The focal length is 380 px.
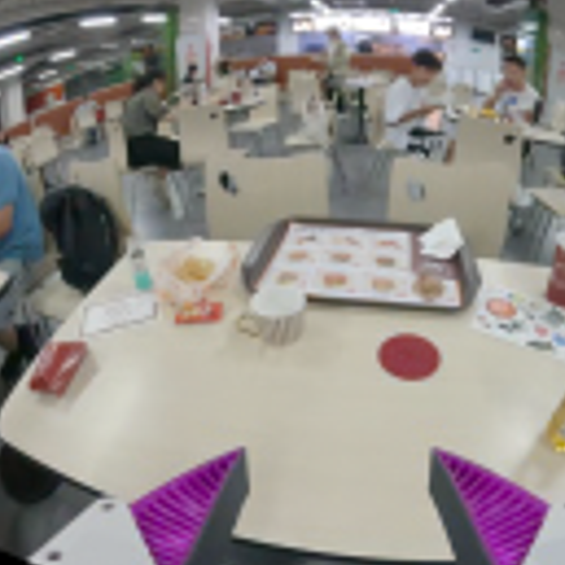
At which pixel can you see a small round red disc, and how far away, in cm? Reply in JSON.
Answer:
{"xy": [409, 356], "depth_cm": 51.7}

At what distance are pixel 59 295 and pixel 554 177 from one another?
2912 millimetres

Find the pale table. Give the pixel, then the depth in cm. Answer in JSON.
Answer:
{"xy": [313, 440], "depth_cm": 42.6}

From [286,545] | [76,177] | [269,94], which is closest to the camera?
[286,545]

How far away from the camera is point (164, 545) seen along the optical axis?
0.080 metres

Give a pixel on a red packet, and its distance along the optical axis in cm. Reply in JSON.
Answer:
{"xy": [63, 370], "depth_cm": 51.3}

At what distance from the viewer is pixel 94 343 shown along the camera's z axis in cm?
60.7

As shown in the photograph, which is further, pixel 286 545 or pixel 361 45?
pixel 361 45

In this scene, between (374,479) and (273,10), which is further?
(273,10)

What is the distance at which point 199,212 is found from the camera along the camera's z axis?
319.4cm

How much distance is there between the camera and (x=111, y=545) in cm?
7.2

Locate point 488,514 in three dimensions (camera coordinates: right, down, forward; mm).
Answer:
(58, 68, 84)

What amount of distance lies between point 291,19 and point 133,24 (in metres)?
3.203

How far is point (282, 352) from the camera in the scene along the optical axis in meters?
0.553

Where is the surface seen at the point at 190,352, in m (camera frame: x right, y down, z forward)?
(-0.144, 0.104, 0.571)

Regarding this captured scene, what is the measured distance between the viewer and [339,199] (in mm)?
3026

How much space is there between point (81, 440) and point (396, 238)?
2.297ft

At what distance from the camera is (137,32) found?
6040 mm

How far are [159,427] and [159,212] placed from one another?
3142 millimetres

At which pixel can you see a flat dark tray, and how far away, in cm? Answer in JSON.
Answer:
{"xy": [361, 260], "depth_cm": 72.5}

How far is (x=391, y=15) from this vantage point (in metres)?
5.799
